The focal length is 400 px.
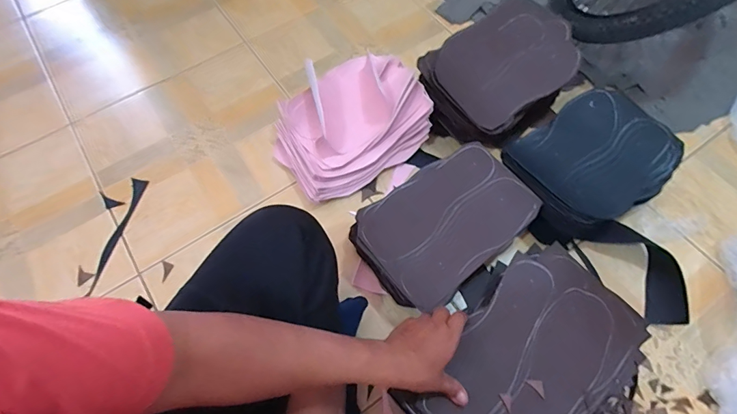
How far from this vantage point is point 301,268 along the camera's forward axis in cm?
49.0

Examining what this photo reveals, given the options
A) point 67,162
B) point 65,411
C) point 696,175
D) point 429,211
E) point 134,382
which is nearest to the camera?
point 65,411

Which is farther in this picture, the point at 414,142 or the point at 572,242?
the point at 414,142

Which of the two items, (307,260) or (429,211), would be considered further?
(429,211)

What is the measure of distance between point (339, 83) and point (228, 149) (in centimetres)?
25.8

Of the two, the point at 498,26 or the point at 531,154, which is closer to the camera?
the point at 531,154

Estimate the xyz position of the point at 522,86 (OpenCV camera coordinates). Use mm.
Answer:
(279, -217, 711)

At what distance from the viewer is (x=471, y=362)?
1.739ft

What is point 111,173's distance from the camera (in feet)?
2.627

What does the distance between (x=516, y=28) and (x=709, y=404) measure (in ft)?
2.276

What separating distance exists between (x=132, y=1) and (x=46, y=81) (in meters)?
0.300

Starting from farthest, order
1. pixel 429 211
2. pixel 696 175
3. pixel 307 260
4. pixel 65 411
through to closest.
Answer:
pixel 696 175, pixel 429 211, pixel 307 260, pixel 65 411

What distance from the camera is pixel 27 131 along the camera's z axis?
2.814ft

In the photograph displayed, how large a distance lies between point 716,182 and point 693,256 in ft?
0.548

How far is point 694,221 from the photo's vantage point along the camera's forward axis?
2.180 feet

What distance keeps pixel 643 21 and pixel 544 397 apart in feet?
2.121

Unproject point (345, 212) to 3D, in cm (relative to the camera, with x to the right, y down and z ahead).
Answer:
(-3.9, 1.1, 72.9)

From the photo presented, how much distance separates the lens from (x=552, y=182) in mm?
644

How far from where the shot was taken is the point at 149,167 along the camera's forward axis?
2.634 ft

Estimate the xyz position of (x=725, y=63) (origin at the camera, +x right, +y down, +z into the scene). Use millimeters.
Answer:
(767, -307, 821)

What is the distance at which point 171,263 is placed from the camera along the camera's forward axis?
2.324ft

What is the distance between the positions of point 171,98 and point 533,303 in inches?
32.35

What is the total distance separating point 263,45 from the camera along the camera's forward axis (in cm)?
94.7
